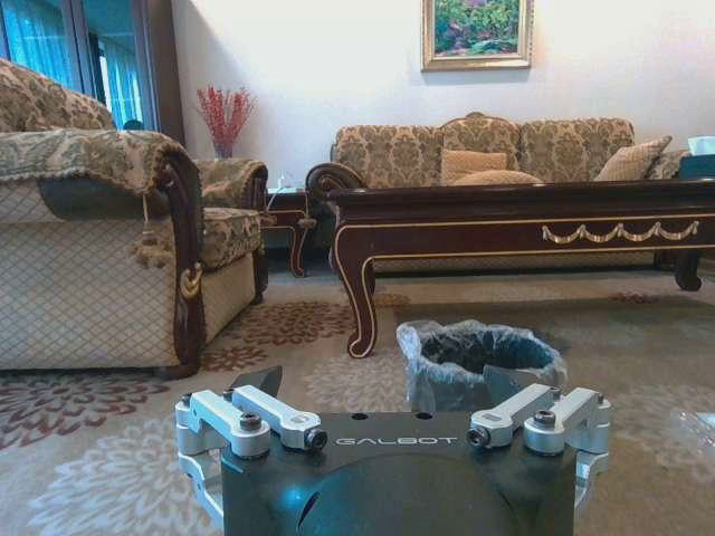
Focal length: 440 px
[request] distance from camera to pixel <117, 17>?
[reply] ~287.6 centimeters.
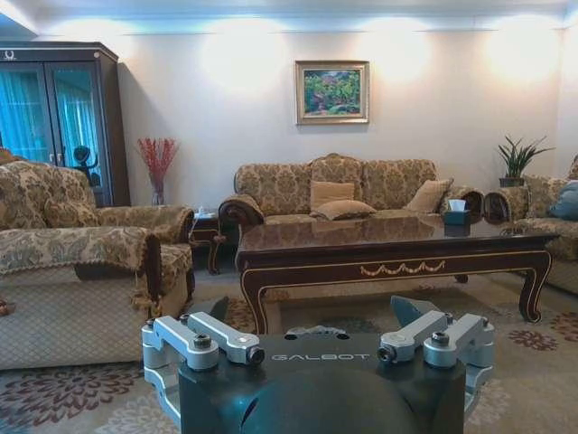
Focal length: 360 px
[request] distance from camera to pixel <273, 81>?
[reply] ~375.9 centimeters.
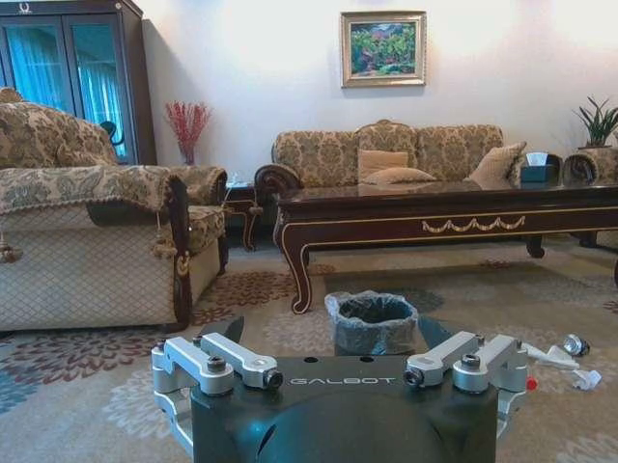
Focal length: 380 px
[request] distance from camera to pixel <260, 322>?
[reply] ~164.2 centimeters.
